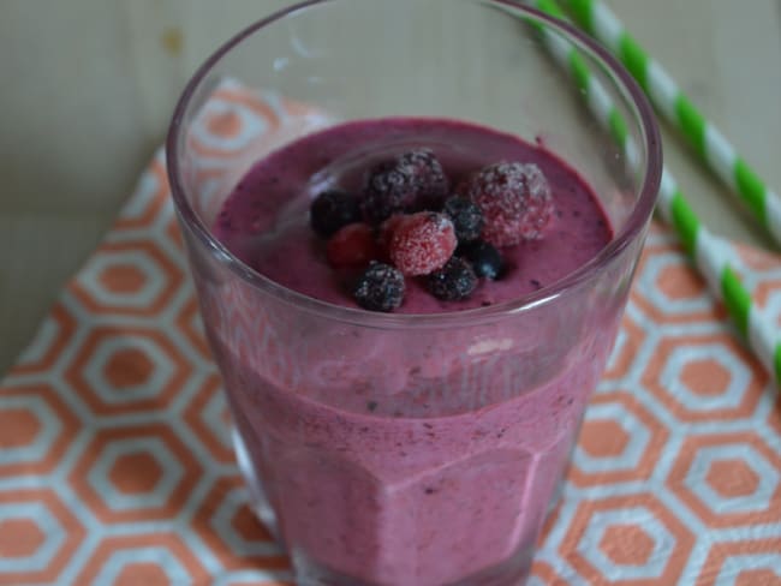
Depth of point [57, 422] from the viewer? 0.404 metres
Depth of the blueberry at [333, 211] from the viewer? 0.336 metres
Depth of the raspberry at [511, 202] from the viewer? 0.330 metres
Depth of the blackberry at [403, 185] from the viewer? 0.334 metres
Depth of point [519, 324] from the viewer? 0.309 metres
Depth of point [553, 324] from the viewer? 0.315 metres
